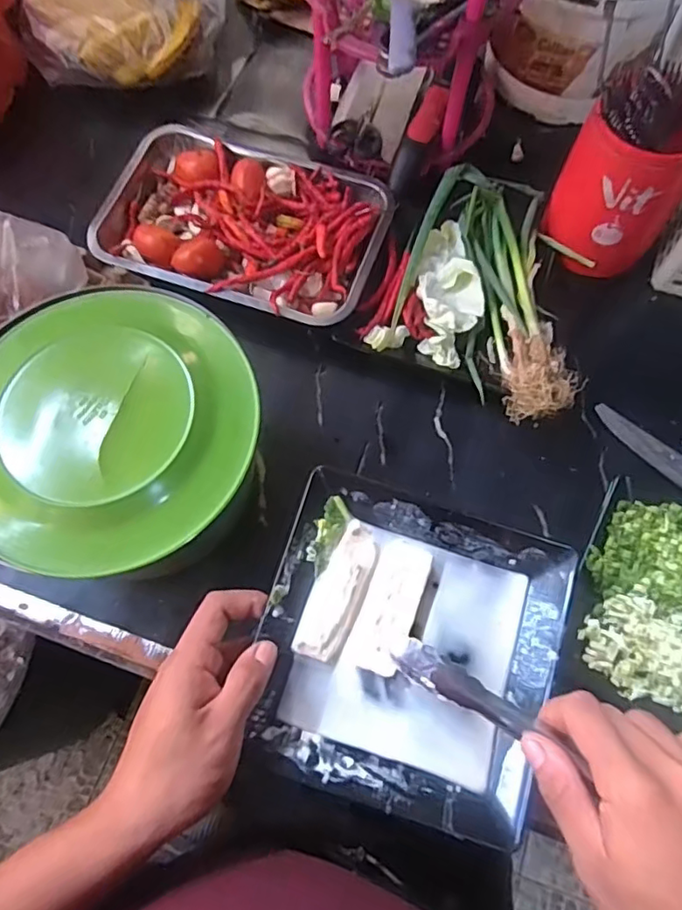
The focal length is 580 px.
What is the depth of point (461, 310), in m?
0.577
